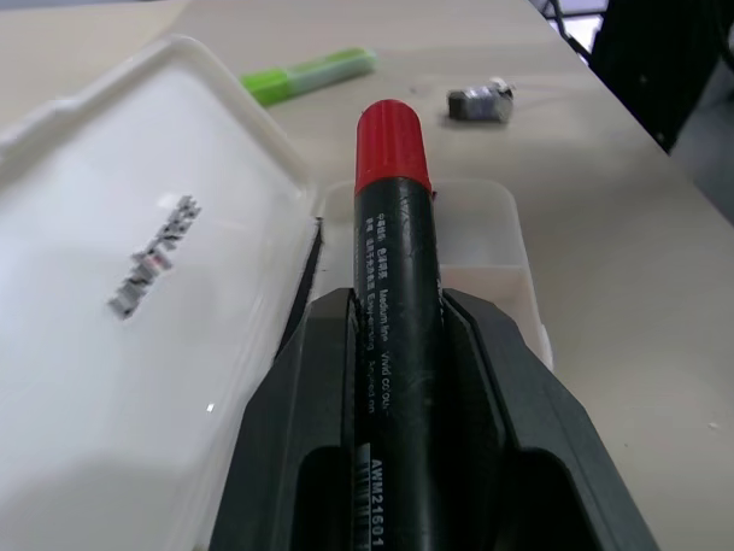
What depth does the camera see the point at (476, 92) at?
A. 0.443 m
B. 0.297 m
B
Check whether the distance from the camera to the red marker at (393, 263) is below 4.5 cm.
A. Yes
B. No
B
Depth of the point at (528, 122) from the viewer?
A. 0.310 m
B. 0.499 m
A
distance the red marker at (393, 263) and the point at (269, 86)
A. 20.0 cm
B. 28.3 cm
B
